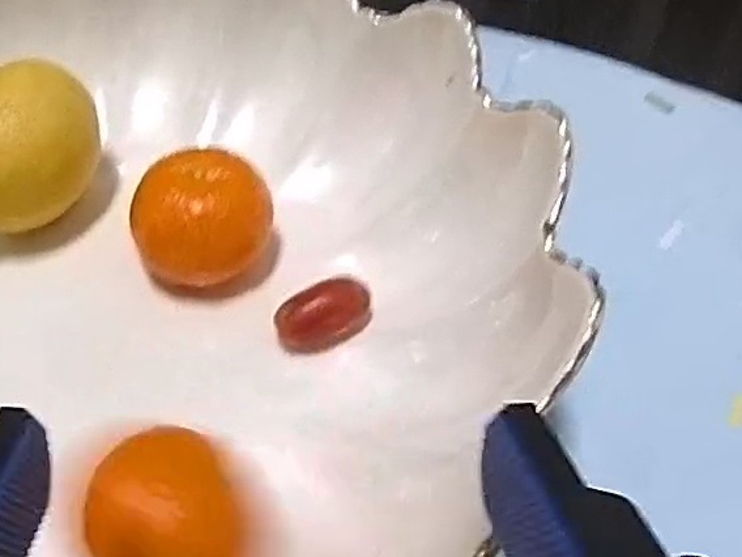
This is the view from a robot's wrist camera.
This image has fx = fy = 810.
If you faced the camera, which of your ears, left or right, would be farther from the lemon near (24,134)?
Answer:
left
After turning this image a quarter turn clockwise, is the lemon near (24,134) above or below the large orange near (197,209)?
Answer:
above
